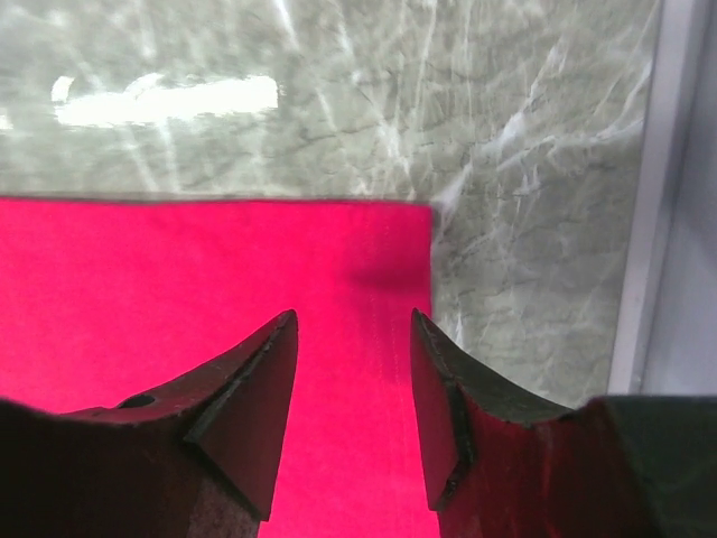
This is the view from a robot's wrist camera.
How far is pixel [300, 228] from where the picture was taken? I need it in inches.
6.5

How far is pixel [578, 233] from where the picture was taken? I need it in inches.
6.0

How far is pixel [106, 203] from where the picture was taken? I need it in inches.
6.8

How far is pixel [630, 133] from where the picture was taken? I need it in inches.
5.4

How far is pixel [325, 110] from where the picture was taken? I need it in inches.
5.8

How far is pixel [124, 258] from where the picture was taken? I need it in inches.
7.0

